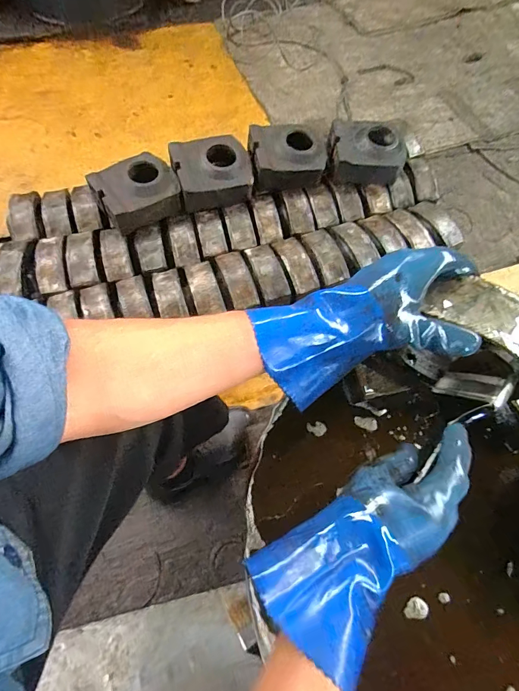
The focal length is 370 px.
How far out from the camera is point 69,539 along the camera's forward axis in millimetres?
356

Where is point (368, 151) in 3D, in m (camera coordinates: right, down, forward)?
(0.288, -0.510, 0.982)

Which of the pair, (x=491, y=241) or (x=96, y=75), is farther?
(x=96, y=75)

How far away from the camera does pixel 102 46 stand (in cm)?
160.7

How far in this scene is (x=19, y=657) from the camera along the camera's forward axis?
0.210 m

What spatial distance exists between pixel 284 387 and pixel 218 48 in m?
1.795

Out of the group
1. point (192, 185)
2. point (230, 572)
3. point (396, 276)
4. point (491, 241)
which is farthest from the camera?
point (491, 241)

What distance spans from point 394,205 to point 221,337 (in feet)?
2.883

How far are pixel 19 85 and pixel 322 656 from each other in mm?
1988

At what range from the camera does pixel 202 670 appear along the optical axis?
68.9 centimetres

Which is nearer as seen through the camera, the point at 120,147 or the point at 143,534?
the point at 143,534

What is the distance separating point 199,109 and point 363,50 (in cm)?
84.8

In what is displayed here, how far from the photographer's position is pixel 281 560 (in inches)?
11.19

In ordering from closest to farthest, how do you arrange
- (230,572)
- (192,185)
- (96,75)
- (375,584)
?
1. (375,584)
2. (230,572)
3. (192,185)
4. (96,75)

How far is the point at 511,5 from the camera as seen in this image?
6.205 ft

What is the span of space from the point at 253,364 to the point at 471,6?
2477 mm

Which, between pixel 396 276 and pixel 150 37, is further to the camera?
pixel 150 37

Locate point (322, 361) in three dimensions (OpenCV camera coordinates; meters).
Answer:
(0.060, 0.015, 0.352)

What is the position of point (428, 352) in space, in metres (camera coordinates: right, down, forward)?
(0.210, 0.009, 0.464)

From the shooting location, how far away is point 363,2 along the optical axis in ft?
5.884

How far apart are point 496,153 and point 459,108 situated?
0.264 m

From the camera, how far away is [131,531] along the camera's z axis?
0.794 m

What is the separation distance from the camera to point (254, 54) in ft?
5.228
